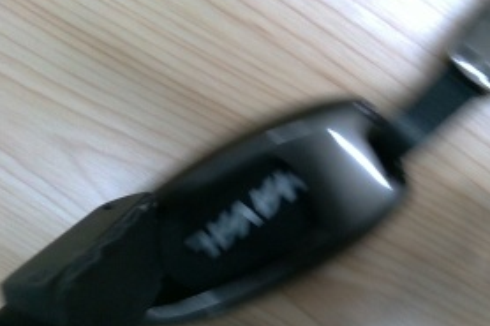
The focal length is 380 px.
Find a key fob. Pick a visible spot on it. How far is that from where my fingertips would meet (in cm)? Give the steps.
Where the fingertips would meet: at (332, 207), depth ~ 11.2 cm
Key fob: at (293, 189), depth ~ 9.8 cm
Ahead = object depth - fingertip depth = 9.8 - 11.2 = -1.4 cm
Right of the fingertips ~ -1.1 cm
Down from the fingertips ~ -0.5 cm
Straight-line distance = sqrt(ahead**2 + right**2 + down**2) = sqrt((-1.4)**2 + (-1.1)**2 + (-0.5)**2) = 1.8 cm
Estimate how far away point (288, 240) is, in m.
0.102
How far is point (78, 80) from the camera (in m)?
0.108
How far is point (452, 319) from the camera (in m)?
0.117
